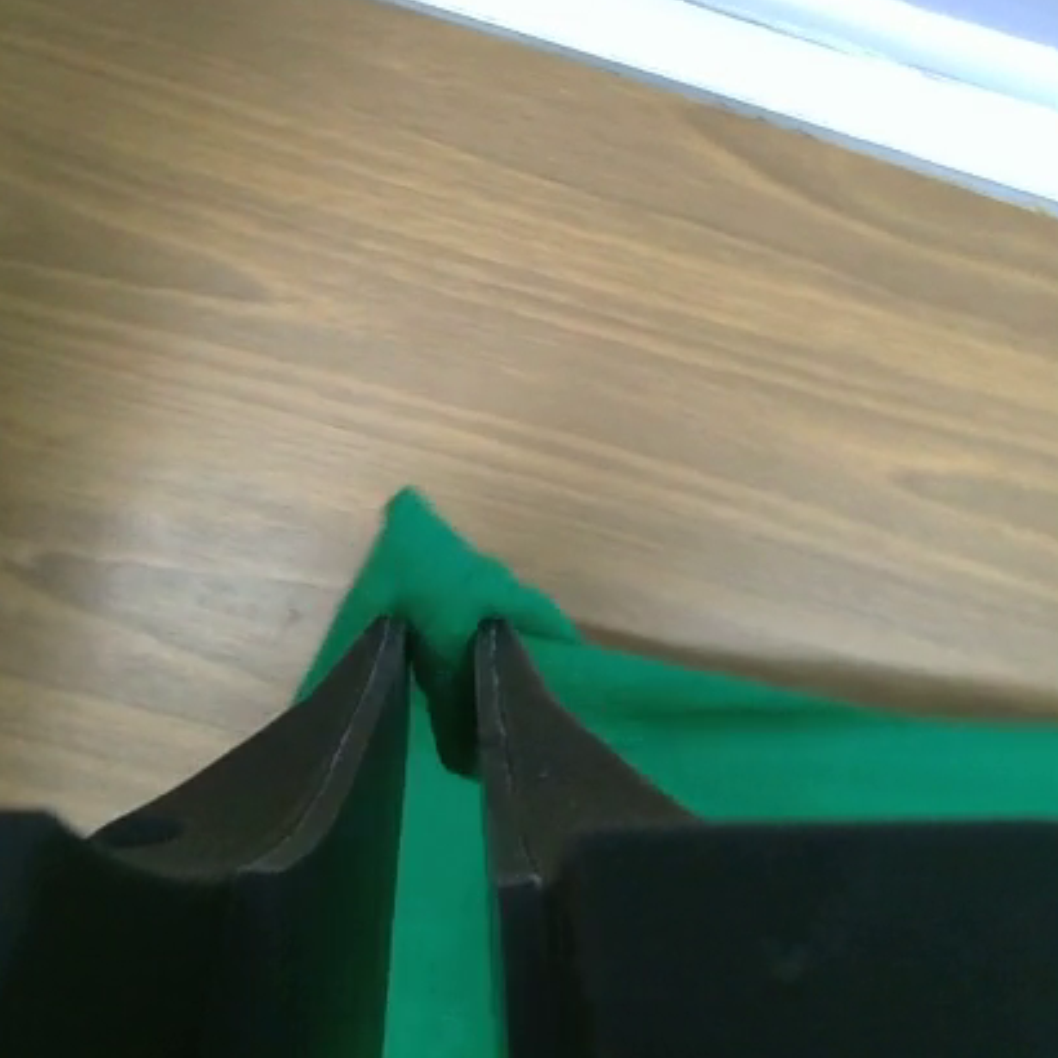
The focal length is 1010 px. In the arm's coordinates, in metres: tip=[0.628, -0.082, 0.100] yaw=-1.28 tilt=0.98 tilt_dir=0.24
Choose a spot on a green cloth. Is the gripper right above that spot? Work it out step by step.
Green cloth: pixel (739, 749)
Spot straight below the gripper: (441, 645)
Gap right in the image ~ 0.068 m
Gap up in the image ~ -0.024 m
Image right, in the arm's axes = (cos(yaw), sin(yaw)) = (cos(-1.28), sin(-1.28)) = (0.287, -0.958)
Image up, in the arm's axes = (-sin(yaw), cos(yaw)) = (0.958, 0.287)
Move = gap right * image right + gap up * image up = 0.068 * (0.287, -0.958) + (-0.024) * (0.958, 0.287) = (-0.003, -0.072) m
Goal = tip + move = (0.628, -0.082) + (-0.003, -0.072) = (0.625, -0.154) m
Length of the move = sqrt((-0.003)**2 + (-0.072)**2) = 0.072 m
Lined up (within 0.02 m)? 0.072 >= 0.02, so no
